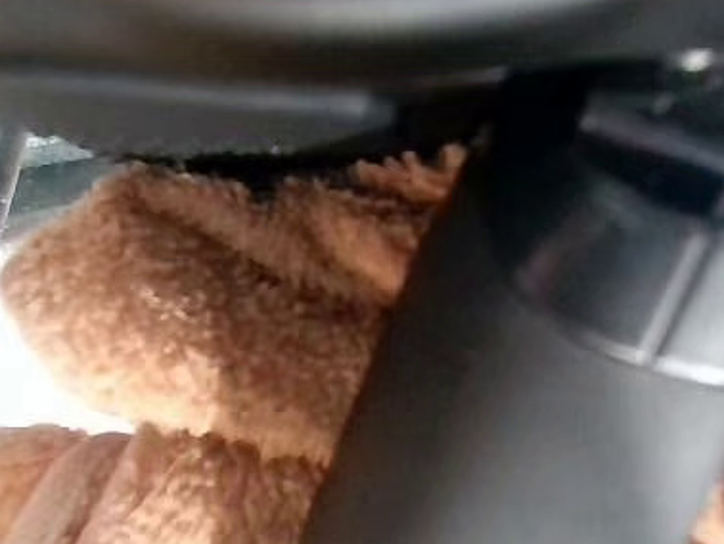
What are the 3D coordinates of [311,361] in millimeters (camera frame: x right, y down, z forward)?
(-7, 12, 80)

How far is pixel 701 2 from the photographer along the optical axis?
54 mm

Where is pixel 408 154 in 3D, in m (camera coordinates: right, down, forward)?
(0.005, -0.014, 0.072)

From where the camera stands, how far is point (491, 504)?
0.063 metres

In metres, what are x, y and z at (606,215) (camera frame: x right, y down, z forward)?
(0.023, -0.005, 0.059)

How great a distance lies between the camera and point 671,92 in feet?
0.197

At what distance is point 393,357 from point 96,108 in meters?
0.044

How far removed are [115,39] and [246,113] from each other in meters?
0.014

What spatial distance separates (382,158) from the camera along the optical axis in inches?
2.88

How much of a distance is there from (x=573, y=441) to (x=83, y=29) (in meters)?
0.063

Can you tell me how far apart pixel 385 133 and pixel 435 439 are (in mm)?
35

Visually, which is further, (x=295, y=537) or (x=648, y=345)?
(x=295, y=537)

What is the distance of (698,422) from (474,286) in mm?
27

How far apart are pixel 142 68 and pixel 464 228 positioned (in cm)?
3.6

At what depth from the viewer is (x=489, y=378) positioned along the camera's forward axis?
0.063 m

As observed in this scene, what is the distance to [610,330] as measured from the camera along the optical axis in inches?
2.34

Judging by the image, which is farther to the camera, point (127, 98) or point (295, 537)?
point (295, 537)

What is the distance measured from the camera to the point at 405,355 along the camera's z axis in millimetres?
71

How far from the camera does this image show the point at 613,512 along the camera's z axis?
0.063 m

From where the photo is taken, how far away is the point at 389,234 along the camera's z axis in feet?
0.260

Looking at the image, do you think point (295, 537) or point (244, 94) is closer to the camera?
point (244, 94)
